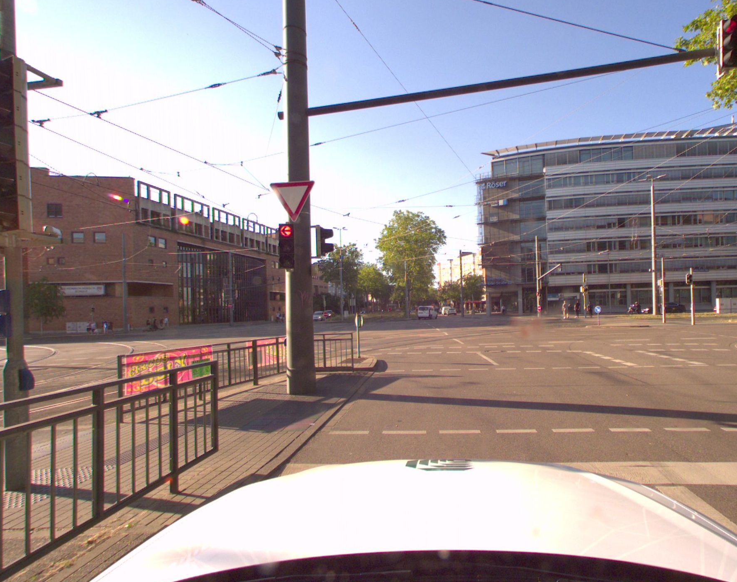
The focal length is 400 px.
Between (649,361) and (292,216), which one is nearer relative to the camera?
(292,216)

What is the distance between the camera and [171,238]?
66.1 m

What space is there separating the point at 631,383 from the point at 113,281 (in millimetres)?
64332

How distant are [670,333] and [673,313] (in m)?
25.4

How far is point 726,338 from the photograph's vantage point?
14635 millimetres

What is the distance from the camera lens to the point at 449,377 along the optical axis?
8665 mm

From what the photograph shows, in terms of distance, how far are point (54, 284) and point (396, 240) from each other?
4672 cm

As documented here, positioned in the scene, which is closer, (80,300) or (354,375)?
(354,375)

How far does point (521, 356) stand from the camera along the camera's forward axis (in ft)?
39.2

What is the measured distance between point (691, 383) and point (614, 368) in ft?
6.65

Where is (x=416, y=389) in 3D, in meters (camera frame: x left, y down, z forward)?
(-1.00, 1.91, 7.76)

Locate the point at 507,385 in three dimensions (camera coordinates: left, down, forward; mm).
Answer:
(-2756, 1836, 7471)

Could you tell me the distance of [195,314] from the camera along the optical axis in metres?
68.4

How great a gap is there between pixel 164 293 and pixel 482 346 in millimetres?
60790

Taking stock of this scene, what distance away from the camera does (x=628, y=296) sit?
53187mm

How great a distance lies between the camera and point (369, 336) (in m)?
24.5

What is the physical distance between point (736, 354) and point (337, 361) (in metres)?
11.8

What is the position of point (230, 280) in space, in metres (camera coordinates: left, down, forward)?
(20.01, -1.47, 65.47)

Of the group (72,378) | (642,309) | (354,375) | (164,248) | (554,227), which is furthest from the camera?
(164,248)

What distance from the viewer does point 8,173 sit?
3.70 meters

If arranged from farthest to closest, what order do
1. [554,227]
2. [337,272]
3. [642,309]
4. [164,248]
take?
[337,272], [164,248], [554,227], [642,309]

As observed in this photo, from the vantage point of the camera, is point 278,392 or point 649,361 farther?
point 649,361

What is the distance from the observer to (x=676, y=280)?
51.0 meters
